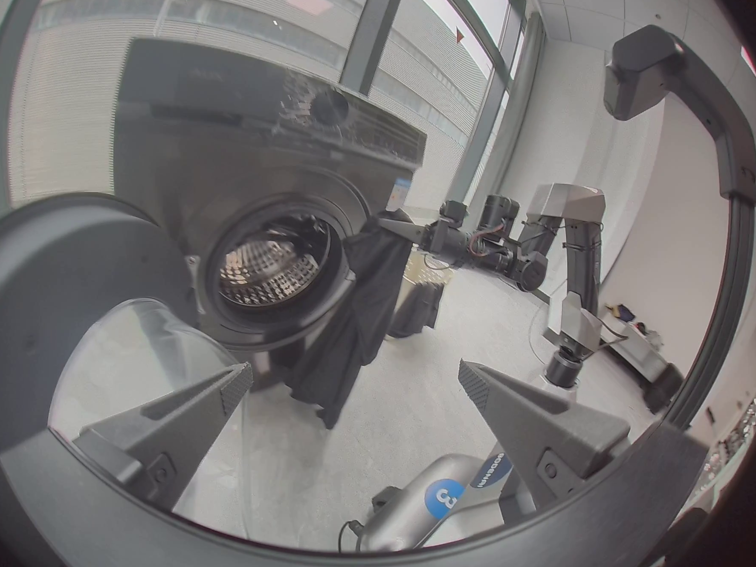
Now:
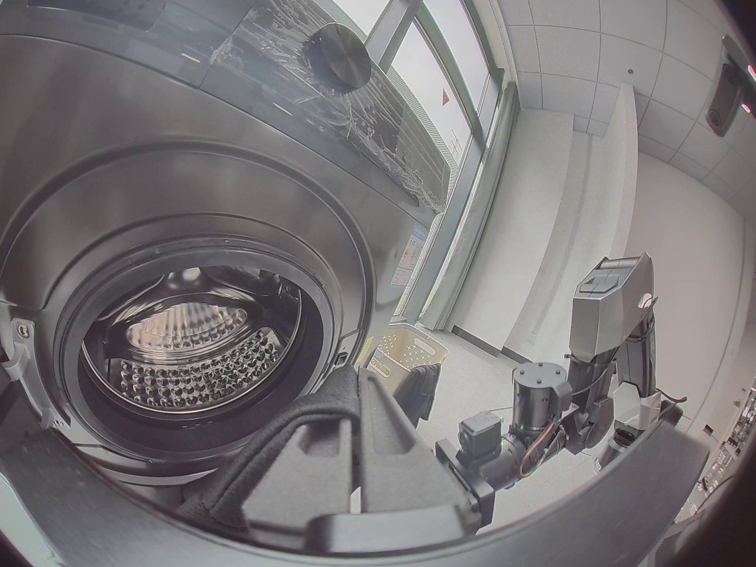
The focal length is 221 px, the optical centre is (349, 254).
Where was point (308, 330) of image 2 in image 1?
[333, 251]
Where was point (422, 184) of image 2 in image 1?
[396, 154]
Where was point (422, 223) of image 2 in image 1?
[403, 176]
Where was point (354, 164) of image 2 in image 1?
[346, 157]
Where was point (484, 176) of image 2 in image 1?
[508, 109]
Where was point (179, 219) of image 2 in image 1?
[268, 199]
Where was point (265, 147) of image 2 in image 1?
[300, 162]
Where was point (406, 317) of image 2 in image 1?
hidden
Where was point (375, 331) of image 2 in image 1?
hidden
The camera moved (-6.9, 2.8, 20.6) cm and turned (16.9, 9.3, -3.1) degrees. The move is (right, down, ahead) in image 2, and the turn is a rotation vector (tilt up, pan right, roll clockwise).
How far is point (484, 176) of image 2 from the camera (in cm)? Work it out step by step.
Same point in image 1: (508, 109)
Lens distortion: too large to triangulate
Estimated depth ≈ 183.0 cm
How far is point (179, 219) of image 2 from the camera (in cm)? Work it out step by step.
Same point in image 1: (268, 199)
Lens distortion: too large to triangulate
Estimated depth ≈ 13.1 cm
